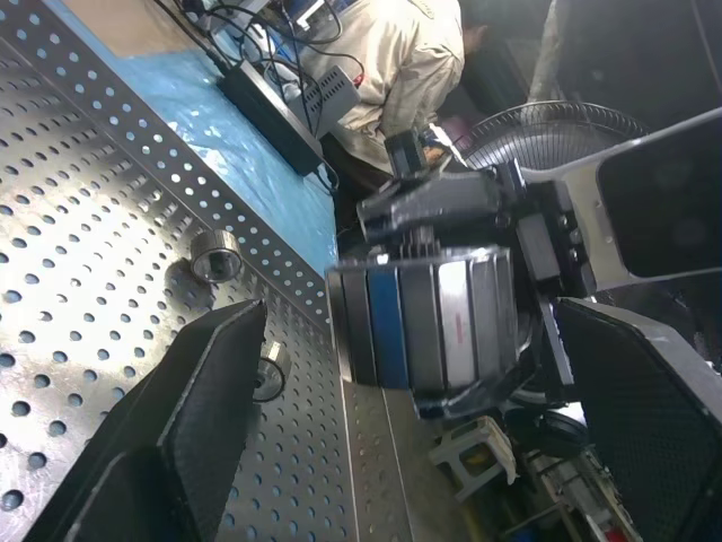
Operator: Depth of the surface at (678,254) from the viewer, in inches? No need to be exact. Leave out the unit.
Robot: 5
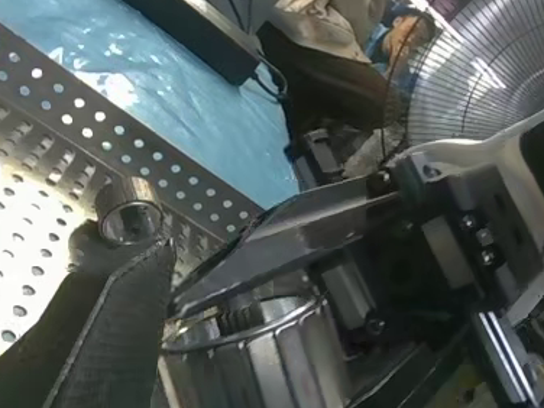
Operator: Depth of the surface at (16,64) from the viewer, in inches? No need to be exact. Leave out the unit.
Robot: 14
